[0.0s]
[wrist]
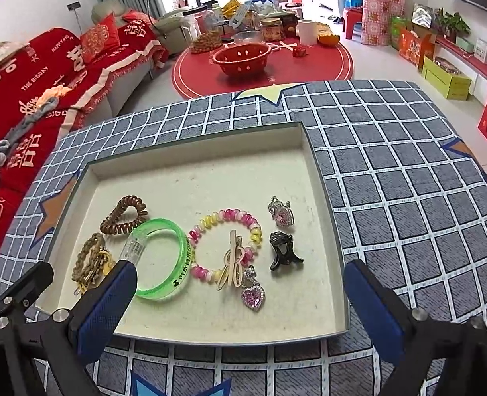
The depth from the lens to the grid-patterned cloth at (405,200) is 21 centimeters.
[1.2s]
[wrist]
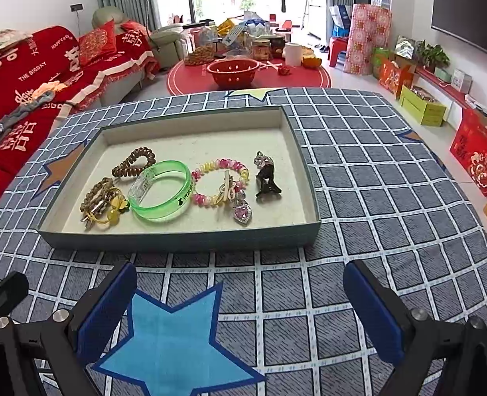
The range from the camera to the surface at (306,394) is 13 centimeters.
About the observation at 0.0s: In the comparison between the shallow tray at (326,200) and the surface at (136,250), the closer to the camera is the shallow tray at (326,200).
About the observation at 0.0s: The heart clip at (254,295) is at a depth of 18 centimeters.
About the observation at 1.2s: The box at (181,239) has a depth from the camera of 20 centimeters.
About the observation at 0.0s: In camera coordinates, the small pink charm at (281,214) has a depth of 21 centimeters.
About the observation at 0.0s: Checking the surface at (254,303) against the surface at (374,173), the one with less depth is the surface at (254,303).
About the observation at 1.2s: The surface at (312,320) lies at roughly 17 centimeters from the camera.
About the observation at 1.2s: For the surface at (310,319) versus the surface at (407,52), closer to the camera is the surface at (310,319).
